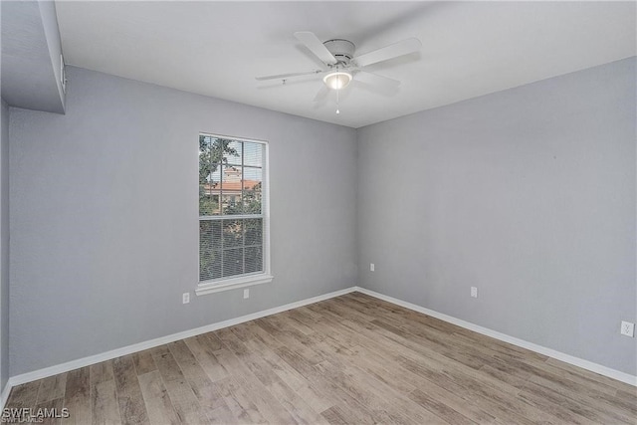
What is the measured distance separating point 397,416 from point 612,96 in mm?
3117

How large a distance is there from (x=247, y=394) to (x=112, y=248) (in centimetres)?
182

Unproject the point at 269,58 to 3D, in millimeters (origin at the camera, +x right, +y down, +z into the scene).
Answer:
(-408, -1277, 2422)

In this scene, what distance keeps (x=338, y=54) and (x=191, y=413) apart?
2.80m

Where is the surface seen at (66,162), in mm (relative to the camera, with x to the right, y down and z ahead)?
(-2194, -433, 2543)

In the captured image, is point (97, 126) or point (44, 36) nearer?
point (44, 36)

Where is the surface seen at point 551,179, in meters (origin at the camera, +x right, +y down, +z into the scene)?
(2.25, -0.32, 2.82)

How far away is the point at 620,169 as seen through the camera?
2451 millimetres

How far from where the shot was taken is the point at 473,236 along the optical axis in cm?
341

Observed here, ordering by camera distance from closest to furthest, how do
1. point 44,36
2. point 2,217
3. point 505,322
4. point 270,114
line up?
point 44,36 < point 2,217 < point 505,322 < point 270,114

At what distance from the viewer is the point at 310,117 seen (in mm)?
4199

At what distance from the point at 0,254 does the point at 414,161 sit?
420 centimetres

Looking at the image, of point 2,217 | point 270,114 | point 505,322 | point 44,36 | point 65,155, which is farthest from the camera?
point 270,114

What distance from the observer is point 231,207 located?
3.62 metres

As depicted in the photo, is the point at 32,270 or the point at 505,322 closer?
the point at 32,270

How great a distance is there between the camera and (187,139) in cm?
318

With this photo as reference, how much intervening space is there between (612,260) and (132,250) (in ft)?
14.2

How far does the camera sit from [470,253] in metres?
3.43

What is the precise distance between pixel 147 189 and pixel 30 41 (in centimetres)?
163

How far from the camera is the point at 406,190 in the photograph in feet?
13.5

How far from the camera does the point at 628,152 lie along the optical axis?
241 centimetres

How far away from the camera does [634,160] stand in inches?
93.7

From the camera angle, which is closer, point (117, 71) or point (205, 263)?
point (117, 71)
